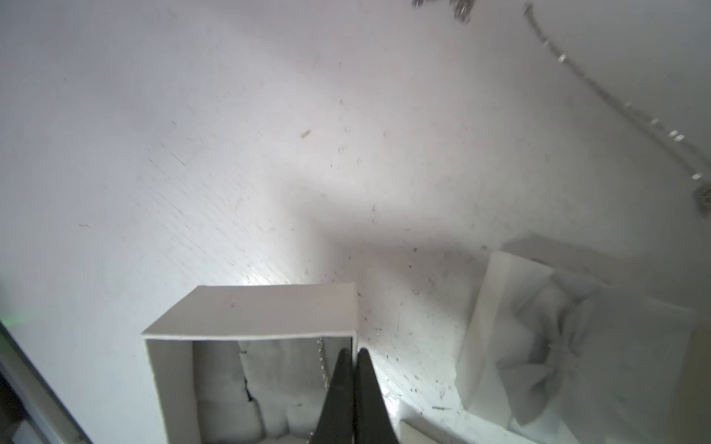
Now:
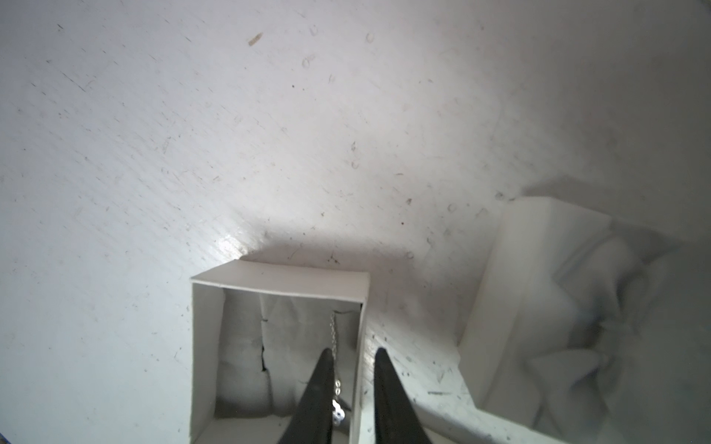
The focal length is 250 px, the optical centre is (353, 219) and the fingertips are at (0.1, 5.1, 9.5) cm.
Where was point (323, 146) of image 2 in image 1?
[351, 207]
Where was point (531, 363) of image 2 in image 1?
[501, 373]
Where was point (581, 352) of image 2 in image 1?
[536, 366]
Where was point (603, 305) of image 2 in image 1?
[549, 332]
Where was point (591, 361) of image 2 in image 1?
[542, 372]
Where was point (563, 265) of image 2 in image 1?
[520, 302]
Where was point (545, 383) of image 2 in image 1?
[509, 386]
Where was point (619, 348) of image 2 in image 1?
[561, 363]
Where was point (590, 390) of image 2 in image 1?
[542, 393]
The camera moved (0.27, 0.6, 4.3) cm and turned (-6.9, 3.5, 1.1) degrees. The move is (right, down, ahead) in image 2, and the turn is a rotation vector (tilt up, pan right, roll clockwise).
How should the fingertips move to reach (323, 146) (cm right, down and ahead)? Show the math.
In image 1: (351, 207)
Lens distortion: small, but non-square pixels can throw off triangulation
Depth ≈ 12.1 cm
Right of the camera ≈ -1.5 cm
Down from the camera ≈ -3.3 cm
From the fingertips = (right, down, depth) - fingertips = (-1.5, -3.3, 12.1) - (0.1, 5.1, 9.5) = (-1.6, -8.4, 2.6) cm
Between the fingers? no
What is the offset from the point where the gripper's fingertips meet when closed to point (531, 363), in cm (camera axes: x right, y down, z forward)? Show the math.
In image 1: (501, 373)
Lens distortion: small
With the camera's turn undone = (501, 373) rotated by (6.9, -3.5, -1.1) degrees = (475, 328)
Shift in x = 475 - 531 = -56 px
Pixels from centre = 475 - 353 = 122 px
Depth = (focal length × move right - pixels from centre × move ahead) / shift = (250 × 0.27 - 122 × 4.3) / (-56) = (67.5 - 524.6) / (-56) = -457.1 / (-56) = 8.2 cm
Right of the camera ≈ 5.9 cm
Down from the camera ≈ 4.4 cm
From the fingertips = (right, down, depth) - fingertips = (5.9, 4.4, 8.2) - (0.1, 5.1, 9.5) = (5.8, -0.7, -1.3) cm
Between the fingers? no
